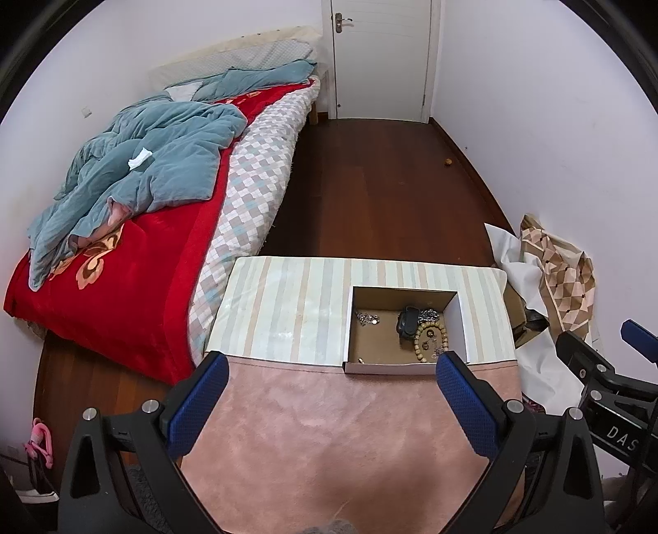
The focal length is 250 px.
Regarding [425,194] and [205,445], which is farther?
[425,194]

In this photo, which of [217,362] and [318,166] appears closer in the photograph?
[217,362]

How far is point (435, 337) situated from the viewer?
15.66 inches

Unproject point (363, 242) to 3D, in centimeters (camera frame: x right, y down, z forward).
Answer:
(14.5, -16.4, 111.2)

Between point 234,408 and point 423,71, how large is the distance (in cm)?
245.9

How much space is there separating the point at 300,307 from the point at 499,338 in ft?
1.245

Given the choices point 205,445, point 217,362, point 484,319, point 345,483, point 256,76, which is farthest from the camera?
point 256,76

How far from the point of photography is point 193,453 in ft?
0.961

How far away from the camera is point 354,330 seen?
0.413 metres

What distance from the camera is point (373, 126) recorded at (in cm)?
185.6

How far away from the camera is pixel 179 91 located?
4.361ft

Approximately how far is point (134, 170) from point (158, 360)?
0.565 meters

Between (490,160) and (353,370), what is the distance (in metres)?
1.450

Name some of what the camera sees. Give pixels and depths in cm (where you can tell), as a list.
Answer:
- wooden bead bracelet (417, 345)
- silver chain (430, 315)
- black case (407, 321): 36.6 cm
- bed (136, 214): 55.7 cm
- door (381, 58)
- striped cloth (288, 304): 44.7 cm

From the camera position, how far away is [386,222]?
3.871 ft

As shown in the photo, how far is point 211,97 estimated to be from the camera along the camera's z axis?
1314mm

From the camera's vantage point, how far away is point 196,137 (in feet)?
1.923

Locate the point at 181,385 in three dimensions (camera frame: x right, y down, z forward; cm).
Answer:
(-5.7, 4.1, 7.8)
